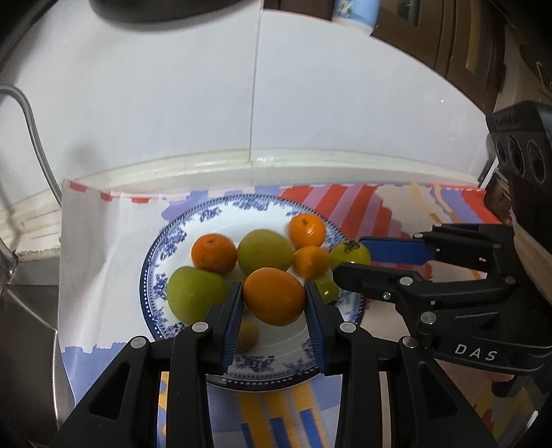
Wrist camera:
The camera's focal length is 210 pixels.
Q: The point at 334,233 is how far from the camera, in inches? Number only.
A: 9.3
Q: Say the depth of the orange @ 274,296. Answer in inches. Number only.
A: 4.1
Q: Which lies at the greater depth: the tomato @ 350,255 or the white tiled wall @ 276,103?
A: white tiled wall
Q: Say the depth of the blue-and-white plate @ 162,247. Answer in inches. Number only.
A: 7.9
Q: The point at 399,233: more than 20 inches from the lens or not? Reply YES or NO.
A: NO
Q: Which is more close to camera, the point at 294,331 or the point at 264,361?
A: point at 264,361
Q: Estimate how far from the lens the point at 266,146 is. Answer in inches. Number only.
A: 10.4
